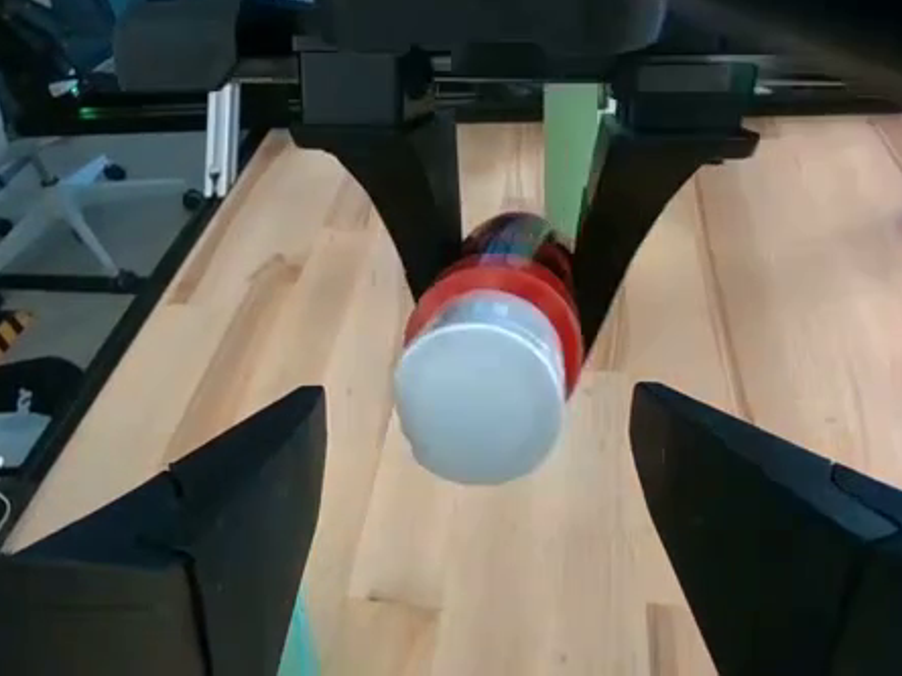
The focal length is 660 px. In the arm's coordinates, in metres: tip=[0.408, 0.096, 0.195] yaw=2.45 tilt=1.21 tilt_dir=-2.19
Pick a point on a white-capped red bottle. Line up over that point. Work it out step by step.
White-capped red bottle: pixel (486, 372)
Going straight down, the gripper lands at: (495, 416)
Error right in the image ≈ 0.000 m
Error up in the image ≈ -0.004 m
Image right, in the arm's axes = (cos(yaw), sin(yaw)) = (cos(2.45), sin(2.45)) = (-0.770, 0.638)
Image up, in the arm's axes = (-sin(yaw), cos(yaw)) = (-0.638, -0.770)
Move = error right · image right + error up · image up = 0.000 · (-0.770, 0.638) + (-0.004) · (-0.638, -0.770) = (0.003, 0.003) m
Target = tip + move = (0.408, 0.096) + (0.003, 0.003) = (0.411, 0.099) m
Distance to move = √(0.003² + 0.003²) = 0.004 m
Lined up to begin with (within 0.02 m)? 0.004 < 0.02, so yes
